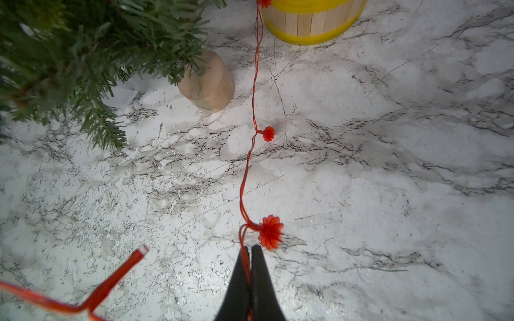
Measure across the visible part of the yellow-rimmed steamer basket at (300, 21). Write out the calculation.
Actual size ≈ 12.9 cm
Edge pixels: (264, 22), (354, 22)
Apparent size = 354 − 264 = 90 px
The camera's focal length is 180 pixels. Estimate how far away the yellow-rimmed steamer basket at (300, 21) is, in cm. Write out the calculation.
Depth = focal length × actual size ÷ apparent size = 180 × 12.9 ÷ 90 = 25.8 cm
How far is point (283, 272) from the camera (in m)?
0.231
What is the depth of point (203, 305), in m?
0.246
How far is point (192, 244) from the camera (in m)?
0.266
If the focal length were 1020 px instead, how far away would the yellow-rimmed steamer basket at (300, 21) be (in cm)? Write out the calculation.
Depth = focal length × actual size ÷ apparent size = 1020 × 12.9 ÷ 90 = 146.2 cm
